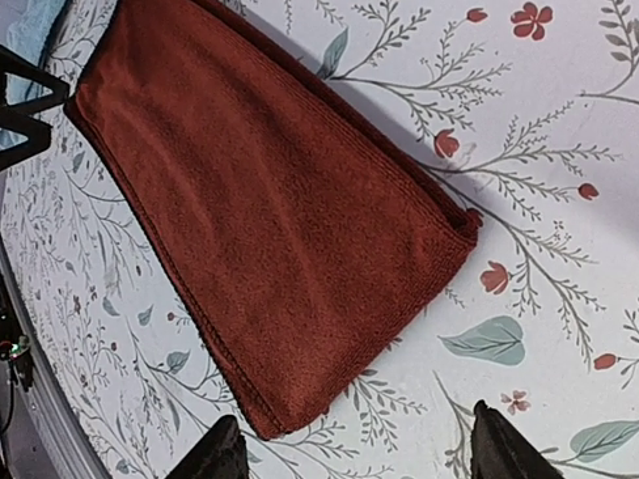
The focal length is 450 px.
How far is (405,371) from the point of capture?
0.181m

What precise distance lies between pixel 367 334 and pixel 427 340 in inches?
0.98

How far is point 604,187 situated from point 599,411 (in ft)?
0.268

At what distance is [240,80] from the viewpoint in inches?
8.72

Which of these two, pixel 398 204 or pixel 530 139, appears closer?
pixel 530 139

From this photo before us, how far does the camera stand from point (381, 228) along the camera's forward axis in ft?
0.571

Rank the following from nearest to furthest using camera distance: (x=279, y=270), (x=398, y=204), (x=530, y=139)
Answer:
(x=530, y=139), (x=398, y=204), (x=279, y=270)

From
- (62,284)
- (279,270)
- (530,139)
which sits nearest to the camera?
(530,139)

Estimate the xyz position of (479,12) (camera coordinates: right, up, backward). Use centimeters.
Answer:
(6.4, 9.1, -15.5)

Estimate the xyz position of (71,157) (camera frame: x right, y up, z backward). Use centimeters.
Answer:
(-24.9, 7.7, -39.5)

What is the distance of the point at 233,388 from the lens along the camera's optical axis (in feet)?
0.770

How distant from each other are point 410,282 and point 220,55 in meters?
0.162

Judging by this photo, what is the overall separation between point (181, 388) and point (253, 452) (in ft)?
0.235

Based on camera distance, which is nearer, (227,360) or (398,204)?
(398,204)

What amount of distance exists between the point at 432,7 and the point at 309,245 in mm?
117

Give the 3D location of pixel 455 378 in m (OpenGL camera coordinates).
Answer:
(0.053, -0.057, -0.168)

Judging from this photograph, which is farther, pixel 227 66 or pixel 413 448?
pixel 227 66

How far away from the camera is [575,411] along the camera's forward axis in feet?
0.453

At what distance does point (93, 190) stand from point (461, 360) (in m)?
0.331

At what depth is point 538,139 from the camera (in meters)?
0.145

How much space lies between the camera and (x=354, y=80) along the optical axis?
193 millimetres

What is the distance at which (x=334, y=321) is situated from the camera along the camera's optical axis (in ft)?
0.623

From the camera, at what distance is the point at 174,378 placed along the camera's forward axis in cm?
28.5
